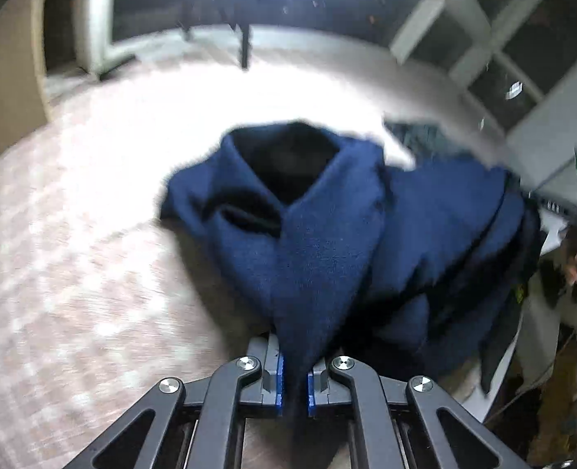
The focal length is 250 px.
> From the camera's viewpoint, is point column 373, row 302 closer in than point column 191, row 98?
yes
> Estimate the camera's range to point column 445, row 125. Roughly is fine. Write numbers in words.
five hundred thirty-six millimetres
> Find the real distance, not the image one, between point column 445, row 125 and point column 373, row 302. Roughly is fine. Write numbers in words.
six hundred sixty millimetres
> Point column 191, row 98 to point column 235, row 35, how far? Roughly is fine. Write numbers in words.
two hundred ninety-two millimetres
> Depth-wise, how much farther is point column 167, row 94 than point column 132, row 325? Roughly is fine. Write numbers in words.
one hundred twenty-one millimetres
